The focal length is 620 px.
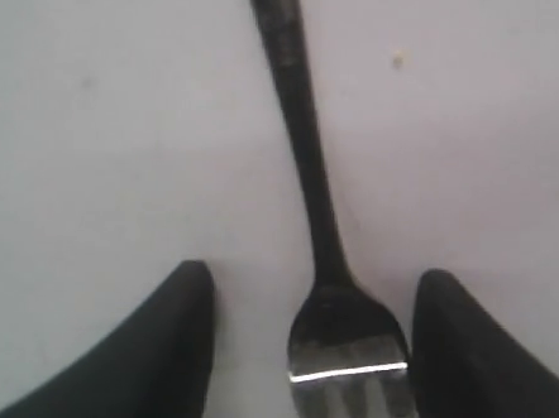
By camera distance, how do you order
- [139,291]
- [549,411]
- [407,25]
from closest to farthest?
[549,411]
[407,25]
[139,291]

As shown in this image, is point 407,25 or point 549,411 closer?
point 549,411

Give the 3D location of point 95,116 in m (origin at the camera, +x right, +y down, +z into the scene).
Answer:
(-0.035, -0.018, 0.122)

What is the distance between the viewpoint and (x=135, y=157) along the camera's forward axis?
12.4 centimetres

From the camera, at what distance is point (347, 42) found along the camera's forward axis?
0.377 feet

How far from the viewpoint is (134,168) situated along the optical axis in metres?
0.12

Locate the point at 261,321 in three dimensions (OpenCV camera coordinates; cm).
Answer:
(-0.4, 2.4, 13.7)

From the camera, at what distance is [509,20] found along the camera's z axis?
0.371 ft

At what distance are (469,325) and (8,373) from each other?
0.327ft

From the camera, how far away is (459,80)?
0.384 ft

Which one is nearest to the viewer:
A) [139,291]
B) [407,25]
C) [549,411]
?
[549,411]

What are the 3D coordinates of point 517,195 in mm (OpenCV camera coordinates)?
(49, -3, 126)

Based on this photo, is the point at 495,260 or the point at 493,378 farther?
the point at 495,260

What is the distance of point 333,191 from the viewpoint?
126 mm

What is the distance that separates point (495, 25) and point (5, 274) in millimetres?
110

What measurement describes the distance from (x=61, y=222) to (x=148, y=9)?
4.7 cm

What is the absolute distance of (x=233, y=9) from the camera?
0.11 m

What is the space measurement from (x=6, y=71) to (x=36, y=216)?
0.095 ft

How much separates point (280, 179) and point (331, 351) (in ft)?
0.13

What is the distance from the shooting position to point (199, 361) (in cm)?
12.5

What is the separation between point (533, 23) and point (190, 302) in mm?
82

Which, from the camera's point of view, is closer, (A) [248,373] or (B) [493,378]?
(B) [493,378]

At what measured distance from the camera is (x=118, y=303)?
136 mm
